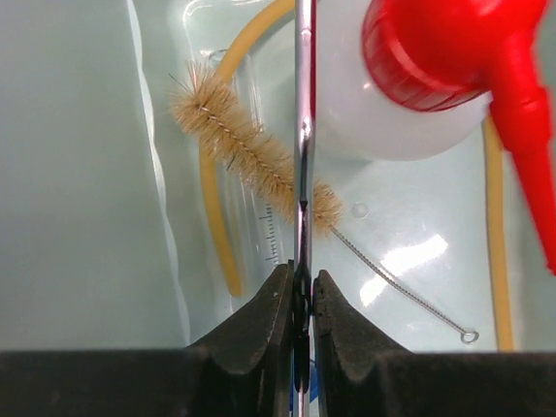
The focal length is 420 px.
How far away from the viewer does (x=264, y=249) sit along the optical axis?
221mm

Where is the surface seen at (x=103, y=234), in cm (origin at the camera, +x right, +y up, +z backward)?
(-5.5, -0.8, -13.7)

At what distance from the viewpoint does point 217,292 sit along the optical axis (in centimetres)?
22.0

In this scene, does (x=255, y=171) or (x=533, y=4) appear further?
(x=255, y=171)

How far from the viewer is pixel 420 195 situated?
218mm

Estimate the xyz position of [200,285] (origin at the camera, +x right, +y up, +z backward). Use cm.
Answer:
(-3.7, -3.8, -20.6)

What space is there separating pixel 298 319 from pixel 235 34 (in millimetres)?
149

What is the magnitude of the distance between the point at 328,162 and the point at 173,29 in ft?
0.312

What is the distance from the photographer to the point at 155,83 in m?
0.182

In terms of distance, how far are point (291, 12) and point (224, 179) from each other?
8.8cm

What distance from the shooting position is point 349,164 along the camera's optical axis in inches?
8.51

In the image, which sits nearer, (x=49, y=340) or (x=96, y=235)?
(x=49, y=340)

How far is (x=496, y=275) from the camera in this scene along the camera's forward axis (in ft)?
0.722

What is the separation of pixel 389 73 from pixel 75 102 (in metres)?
0.092

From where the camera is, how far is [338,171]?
0.711ft

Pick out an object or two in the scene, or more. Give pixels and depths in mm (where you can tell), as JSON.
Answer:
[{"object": "clear red-nozzled wash bottle", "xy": [410, 90]}, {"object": "bristle bottle brush", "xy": [245, 153], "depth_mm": 189}]

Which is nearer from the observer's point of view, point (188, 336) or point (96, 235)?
point (96, 235)

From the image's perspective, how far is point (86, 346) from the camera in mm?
121
